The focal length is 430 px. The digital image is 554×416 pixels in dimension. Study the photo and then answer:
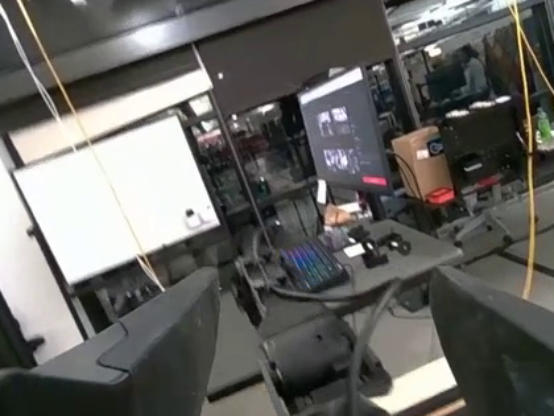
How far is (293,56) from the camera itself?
3625 mm

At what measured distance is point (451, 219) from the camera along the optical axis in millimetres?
3965

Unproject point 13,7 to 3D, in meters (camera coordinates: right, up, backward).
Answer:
(-1.979, 1.510, -3.287)

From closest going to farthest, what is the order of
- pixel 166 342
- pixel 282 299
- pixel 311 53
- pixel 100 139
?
pixel 166 342 < pixel 282 299 < pixel 100 139 < pixel 311 53

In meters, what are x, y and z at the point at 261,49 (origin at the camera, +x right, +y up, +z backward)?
(-0.122, 1.321, -3.586)

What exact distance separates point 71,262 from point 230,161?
1452mm

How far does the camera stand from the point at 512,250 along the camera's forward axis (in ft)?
10.300

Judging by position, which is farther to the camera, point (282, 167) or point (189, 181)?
point (282, 167)

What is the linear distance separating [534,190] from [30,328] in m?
4.709

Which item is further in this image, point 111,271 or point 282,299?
point 111,271

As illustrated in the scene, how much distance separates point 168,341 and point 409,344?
104.61 inches

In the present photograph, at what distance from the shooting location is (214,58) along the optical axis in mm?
3551

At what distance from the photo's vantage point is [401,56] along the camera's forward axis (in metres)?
3.936

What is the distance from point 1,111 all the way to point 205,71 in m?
1.592

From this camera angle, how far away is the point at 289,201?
3.776 metres

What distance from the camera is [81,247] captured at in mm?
3205

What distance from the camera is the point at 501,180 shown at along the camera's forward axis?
2.371m

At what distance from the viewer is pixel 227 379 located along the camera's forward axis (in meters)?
1.031

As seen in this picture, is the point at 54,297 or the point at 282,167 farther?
the point at 282,167

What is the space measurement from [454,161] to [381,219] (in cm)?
107.1

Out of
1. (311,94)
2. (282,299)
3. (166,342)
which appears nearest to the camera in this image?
(166,342)

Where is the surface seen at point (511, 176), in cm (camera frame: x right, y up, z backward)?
(134.0, 18.1, -238.4)

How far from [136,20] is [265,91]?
3.777 feet
